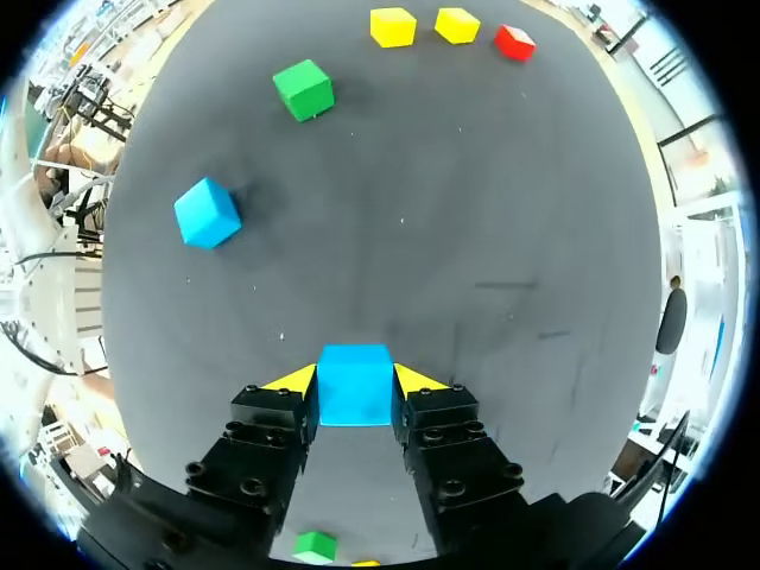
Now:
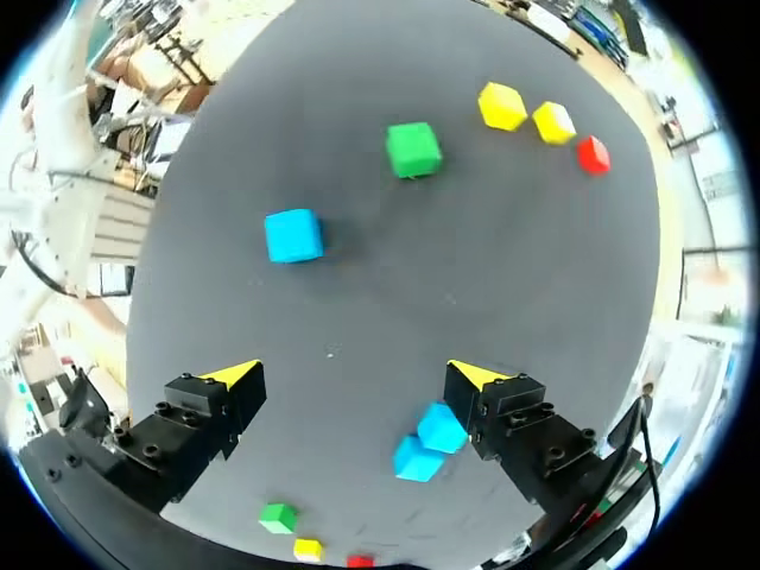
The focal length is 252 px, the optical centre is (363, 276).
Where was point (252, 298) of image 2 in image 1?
[189, 300]
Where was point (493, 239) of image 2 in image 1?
[427, 142]
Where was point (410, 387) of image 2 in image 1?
[391, 351]
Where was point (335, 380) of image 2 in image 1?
[296, 368]
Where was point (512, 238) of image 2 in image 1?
[450, 135]
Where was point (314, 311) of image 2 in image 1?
[247, 290]
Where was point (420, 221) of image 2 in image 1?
[334, 151]
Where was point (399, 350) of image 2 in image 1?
[358, 306]
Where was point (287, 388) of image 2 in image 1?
hidden
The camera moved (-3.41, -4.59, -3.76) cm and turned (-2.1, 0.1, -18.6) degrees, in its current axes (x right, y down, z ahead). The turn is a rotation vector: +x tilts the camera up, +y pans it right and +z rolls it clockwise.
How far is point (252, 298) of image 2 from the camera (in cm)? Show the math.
Match in image 1: (189, 300)
Lens distortion: too large to triangulate
Estimated depth ≈ 18.3 cm
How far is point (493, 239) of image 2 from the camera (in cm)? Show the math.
Match in image 1: (427, 142)
Lens distortion: too large to triangulate
Estimated depth ≈ 17.8 cm
